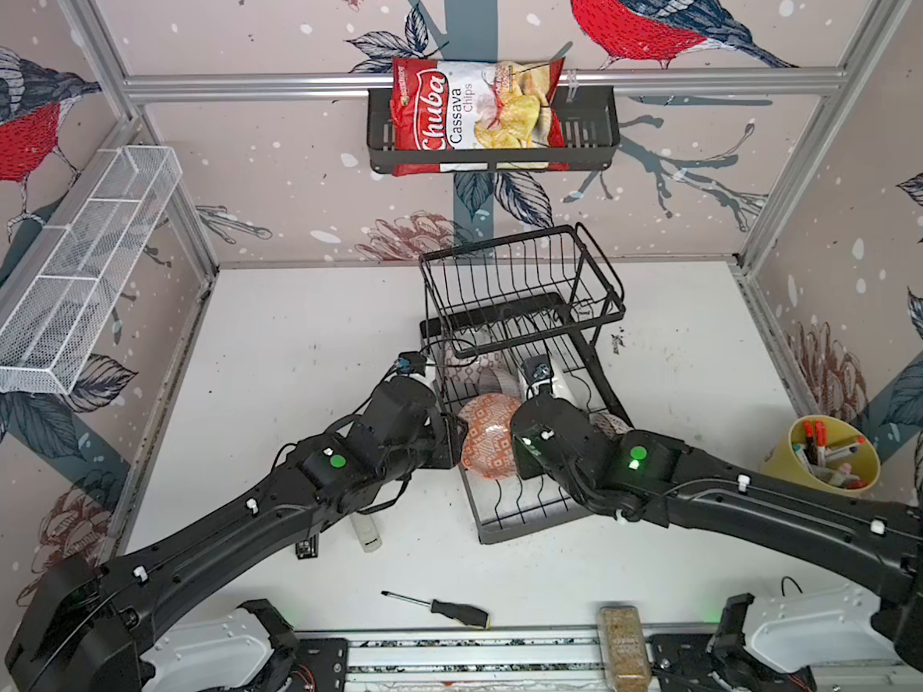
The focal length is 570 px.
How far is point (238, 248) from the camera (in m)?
1.24
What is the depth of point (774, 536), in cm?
47.2
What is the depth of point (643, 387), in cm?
105.5
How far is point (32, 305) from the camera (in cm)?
71.4
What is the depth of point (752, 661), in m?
0.63
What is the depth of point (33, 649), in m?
0.42
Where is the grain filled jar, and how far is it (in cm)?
(624, 657), 71.3 cm
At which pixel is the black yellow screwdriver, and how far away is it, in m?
(477, 618), 0.774 m
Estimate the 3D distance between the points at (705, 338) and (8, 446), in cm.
113.3
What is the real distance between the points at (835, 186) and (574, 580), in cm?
80.1
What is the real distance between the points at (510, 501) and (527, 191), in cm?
60.5
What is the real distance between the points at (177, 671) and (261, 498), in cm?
17.4
